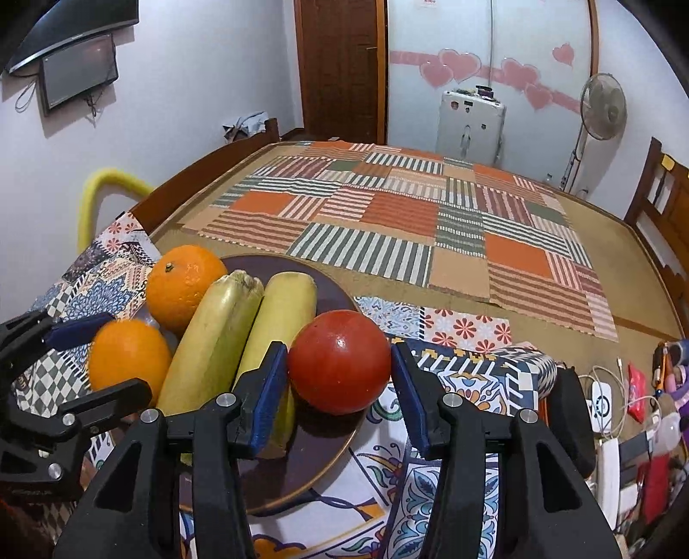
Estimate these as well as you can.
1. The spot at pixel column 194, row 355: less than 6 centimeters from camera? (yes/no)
no
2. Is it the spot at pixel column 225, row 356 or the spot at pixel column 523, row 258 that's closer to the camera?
The spot at pixel column 225, row 356 is in front.
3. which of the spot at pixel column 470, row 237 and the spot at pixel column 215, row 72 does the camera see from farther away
The spot at pixel column 215, row 72 is further away.
